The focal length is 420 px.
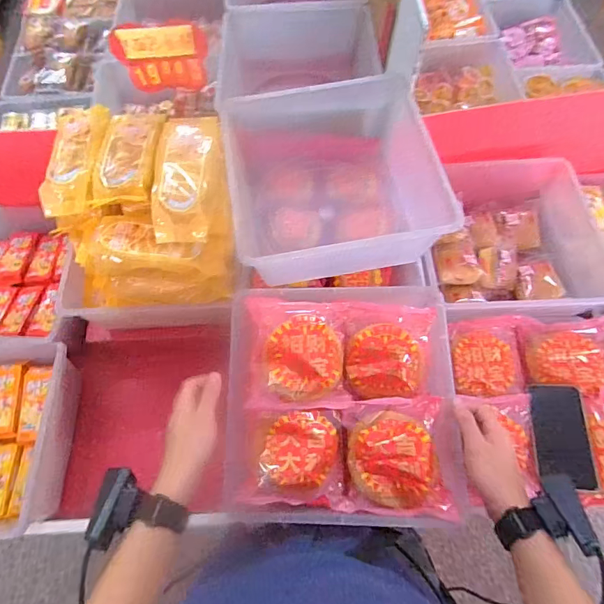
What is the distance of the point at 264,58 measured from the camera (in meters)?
0.883

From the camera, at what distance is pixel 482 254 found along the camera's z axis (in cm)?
77.0

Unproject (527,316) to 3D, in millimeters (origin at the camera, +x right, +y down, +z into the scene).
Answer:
(372, 22, 704)

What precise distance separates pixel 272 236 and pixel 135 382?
16.20 inches

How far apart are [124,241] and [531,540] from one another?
610 millimetres

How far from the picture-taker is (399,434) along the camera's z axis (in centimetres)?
53.8

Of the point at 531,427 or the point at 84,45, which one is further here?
the point at 84,45

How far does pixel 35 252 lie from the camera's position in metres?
0.861

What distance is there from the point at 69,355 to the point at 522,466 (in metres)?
0.779

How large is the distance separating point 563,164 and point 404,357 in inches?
20.08

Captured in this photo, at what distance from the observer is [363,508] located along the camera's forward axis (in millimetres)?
536

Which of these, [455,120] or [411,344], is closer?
[411,344]

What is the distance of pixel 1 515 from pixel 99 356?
0.291 m

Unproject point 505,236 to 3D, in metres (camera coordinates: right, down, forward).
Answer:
(0.392, -0.129, 0.810)

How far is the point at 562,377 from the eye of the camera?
672 mm

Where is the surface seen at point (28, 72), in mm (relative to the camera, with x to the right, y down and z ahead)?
(-707, -592, 1012)

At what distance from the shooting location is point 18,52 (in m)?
1.024

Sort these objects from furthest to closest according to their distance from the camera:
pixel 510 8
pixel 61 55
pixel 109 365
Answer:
pixel 510 8 > pixel 61 55 > pixel 109 365

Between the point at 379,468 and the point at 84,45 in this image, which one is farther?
the point at 84,45

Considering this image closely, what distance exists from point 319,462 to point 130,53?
62.3 centimetres

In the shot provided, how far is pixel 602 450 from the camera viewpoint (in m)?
0.615

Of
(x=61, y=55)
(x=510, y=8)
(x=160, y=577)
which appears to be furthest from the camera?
(x=510, y=8)

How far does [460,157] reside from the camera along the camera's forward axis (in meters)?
0.927
